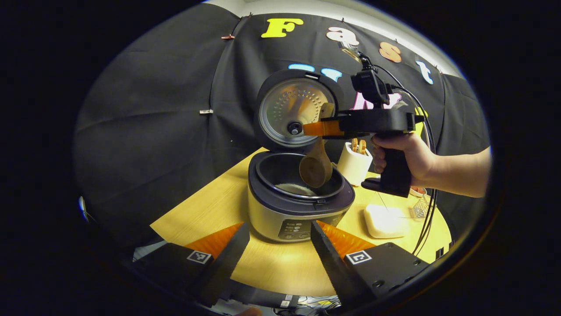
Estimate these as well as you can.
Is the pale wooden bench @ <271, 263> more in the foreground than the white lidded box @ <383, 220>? Yes.
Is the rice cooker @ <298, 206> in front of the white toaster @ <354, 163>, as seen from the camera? Yes.
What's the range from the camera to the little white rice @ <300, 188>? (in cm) 42.5 cm.
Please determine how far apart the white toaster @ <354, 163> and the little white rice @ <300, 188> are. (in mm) 280 mm.
